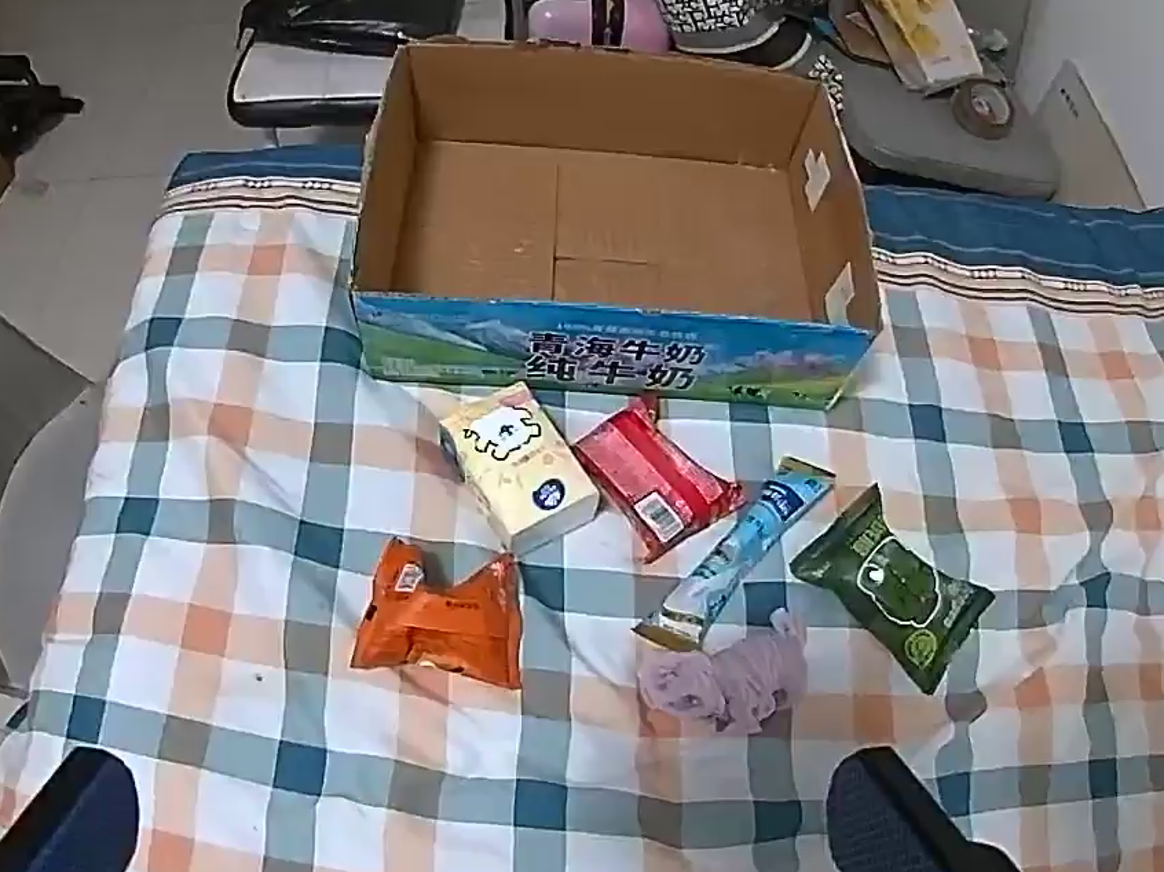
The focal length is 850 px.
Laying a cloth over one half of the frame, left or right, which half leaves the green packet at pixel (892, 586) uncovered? Left.
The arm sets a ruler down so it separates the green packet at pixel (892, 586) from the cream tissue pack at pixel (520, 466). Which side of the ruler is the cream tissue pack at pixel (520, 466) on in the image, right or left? Left.
